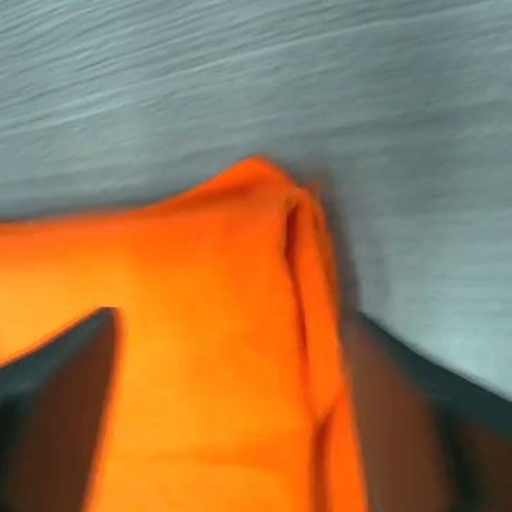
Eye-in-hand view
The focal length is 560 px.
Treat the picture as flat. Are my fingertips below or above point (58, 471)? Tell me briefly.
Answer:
The fingertips appear above point (58, 471) in the picture.
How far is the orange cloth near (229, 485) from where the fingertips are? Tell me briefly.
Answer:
Close to 110 mm.
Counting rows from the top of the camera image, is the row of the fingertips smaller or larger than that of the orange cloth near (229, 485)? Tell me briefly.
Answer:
The row number is smaller for the fingertips.
